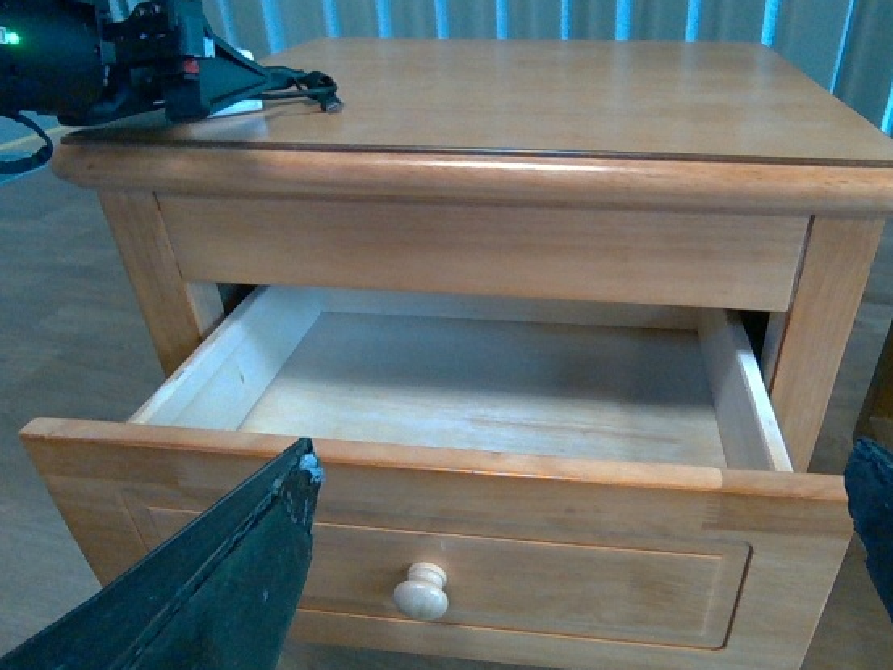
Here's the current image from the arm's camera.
Determine whether the round pale knob is wider than 4 cm.
no

Find the distance between the round pale knob near (x=422, y=599) and the drawer near (x=543, y=510).
7.1 cm

The round pale knob is how far from the camera?
28.6 cm

Looking at this photo, what's the depth of the drawer near (x=543, y=510)?
27.2 cm

